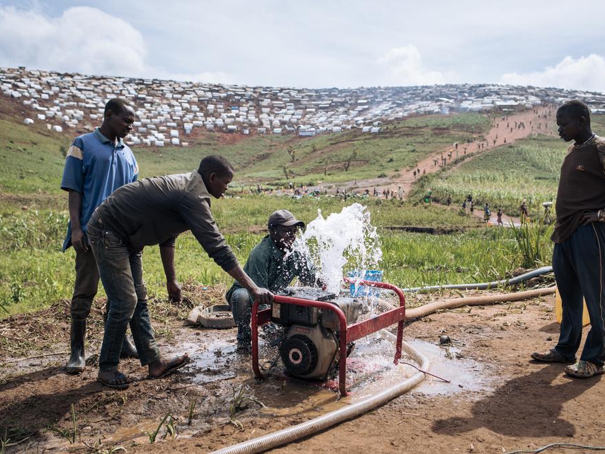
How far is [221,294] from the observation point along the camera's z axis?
698 cm

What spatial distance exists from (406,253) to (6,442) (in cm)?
841

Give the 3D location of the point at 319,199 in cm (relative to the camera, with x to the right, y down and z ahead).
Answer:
(96, -158, 2794)

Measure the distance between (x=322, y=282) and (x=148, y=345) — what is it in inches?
64.9

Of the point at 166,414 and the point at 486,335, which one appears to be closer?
the point at 166,414

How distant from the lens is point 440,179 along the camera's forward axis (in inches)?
1438

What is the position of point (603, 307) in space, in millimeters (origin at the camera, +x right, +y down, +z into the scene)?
(2359, 634, 3835)

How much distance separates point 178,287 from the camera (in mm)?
4528

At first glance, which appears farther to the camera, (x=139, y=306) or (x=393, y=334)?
(x=393, y=334)

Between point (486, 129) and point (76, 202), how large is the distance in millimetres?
60341

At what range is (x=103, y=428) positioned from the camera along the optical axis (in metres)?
3.35

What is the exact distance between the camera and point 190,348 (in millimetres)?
5052

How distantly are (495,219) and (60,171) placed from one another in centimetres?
2819

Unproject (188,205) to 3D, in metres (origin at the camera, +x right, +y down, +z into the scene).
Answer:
(-0.84, -0.15, 3.64)

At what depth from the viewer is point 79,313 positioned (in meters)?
4.27

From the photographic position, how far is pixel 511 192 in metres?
28.9

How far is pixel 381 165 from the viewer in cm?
4470

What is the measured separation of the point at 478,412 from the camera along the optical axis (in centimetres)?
346

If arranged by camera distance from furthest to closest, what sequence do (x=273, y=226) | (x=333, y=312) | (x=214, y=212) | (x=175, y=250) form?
1. (x=214, y=212)
2. (x=175, y=250)
3. (x=273, y=226)
4. (x=333, y=312)

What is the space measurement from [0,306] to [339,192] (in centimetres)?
2618

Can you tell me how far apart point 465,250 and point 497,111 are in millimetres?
68207

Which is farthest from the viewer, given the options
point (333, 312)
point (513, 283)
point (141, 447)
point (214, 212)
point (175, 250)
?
point (214, 212)

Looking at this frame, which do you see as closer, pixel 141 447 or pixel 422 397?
pixel 141 447
